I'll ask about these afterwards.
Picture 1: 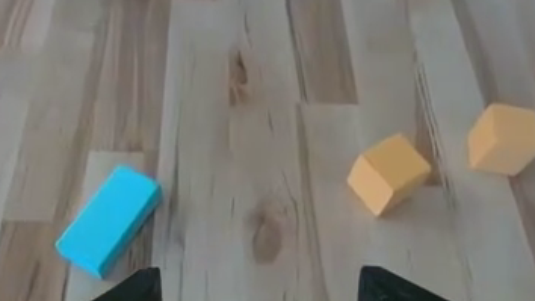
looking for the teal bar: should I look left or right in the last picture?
Left.
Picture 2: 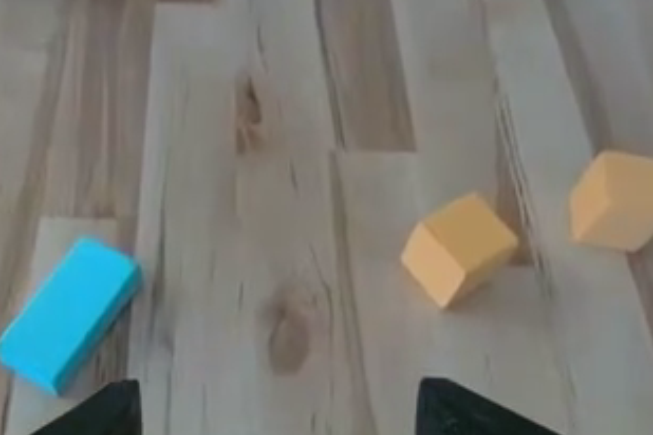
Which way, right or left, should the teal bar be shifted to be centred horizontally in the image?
Right.
